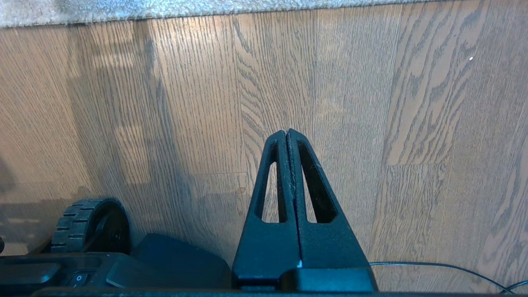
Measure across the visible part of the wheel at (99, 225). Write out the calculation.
True size ≈ 12.8 cm
Opposite edges: (56, 225), (129, 225)
Size in the image = 129 − 56 = 73 px
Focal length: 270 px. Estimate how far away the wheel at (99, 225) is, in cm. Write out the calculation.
Depth = focal length × true size / size in the image = 270 × 12.8 / 73 = 47.3 cm
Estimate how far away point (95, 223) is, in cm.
44.4
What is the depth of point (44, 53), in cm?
41.3
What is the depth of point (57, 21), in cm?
38.1
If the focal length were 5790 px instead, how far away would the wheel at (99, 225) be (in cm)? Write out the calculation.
Depth = focal length × true size / size in the image = 5790 × 12.8 / 73 = 1015.2 cm
